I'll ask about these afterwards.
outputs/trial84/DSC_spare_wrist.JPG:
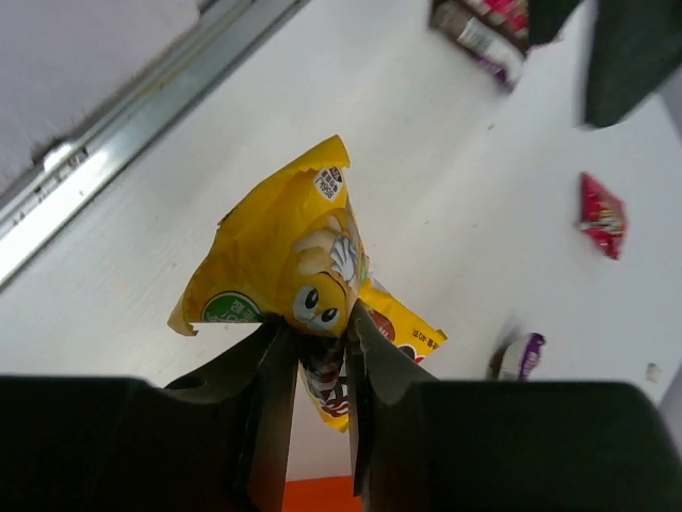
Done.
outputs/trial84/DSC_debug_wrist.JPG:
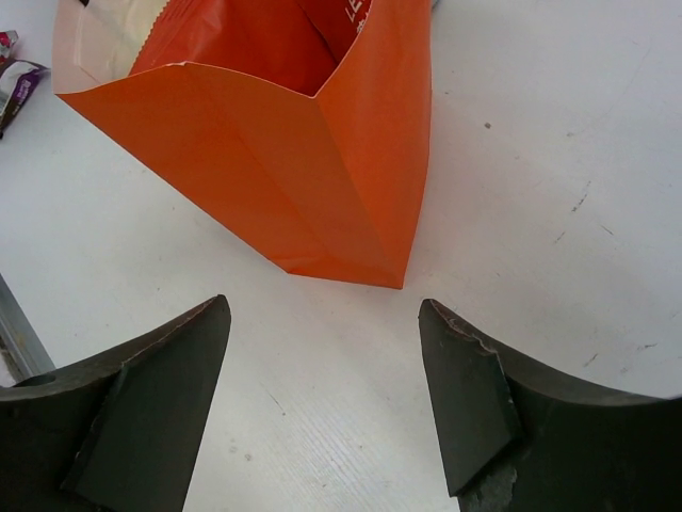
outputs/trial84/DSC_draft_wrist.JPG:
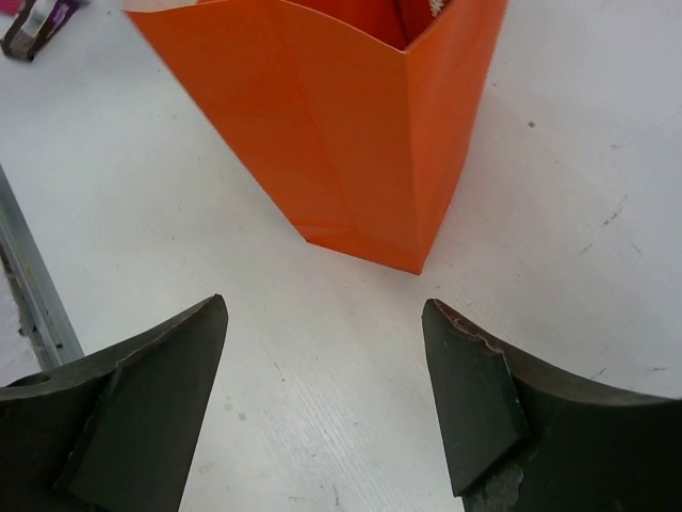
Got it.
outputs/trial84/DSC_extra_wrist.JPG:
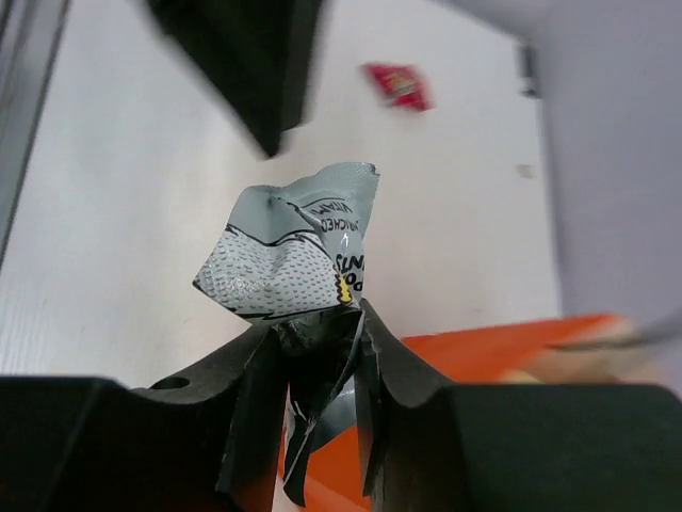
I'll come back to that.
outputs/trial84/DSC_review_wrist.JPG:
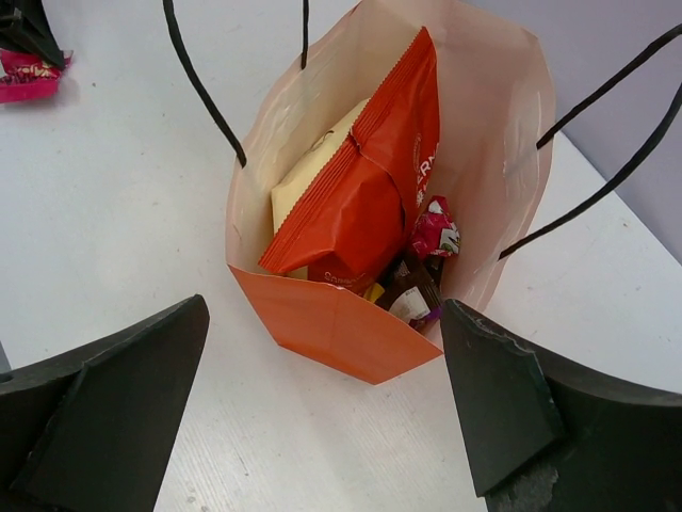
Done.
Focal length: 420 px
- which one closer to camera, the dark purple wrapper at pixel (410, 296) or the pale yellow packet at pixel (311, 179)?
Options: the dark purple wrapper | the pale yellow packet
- the pale yellow packet
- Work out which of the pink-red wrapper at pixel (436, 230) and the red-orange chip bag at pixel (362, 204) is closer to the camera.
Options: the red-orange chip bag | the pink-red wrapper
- the red-orange chip bag
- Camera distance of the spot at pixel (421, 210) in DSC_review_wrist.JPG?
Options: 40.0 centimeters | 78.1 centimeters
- 40.0 centimeters
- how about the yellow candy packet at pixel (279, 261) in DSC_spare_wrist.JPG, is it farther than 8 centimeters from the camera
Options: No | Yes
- Yes
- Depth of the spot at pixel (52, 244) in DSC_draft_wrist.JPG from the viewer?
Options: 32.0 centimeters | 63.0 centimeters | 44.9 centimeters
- 44.9 centimeters
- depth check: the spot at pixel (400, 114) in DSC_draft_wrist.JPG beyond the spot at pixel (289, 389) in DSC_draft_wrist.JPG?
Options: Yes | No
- No
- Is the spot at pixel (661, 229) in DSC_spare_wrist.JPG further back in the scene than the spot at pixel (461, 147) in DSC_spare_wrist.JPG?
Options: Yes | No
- Yes
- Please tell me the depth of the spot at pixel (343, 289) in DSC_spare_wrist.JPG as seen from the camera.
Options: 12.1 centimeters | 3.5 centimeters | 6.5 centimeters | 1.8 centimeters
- 12.1 centimeters
